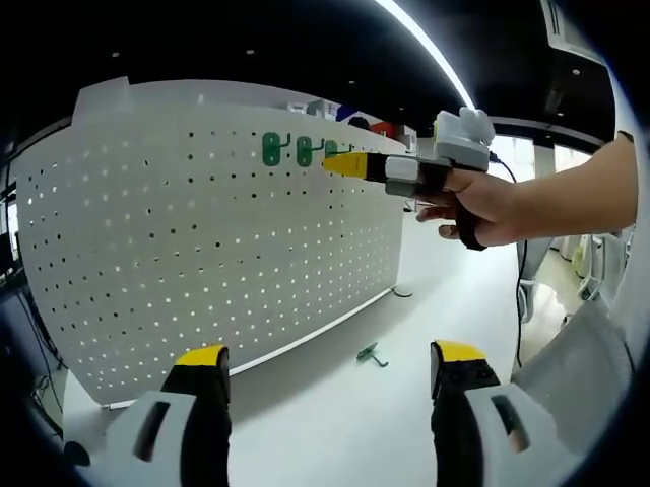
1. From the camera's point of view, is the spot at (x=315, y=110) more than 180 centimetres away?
yes
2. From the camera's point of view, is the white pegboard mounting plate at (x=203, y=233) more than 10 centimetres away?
yes
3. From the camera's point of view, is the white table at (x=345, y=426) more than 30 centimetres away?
no
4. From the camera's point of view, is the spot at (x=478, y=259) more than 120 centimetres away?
no
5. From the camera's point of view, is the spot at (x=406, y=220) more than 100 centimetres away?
yes
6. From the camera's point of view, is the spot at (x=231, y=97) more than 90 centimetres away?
yes
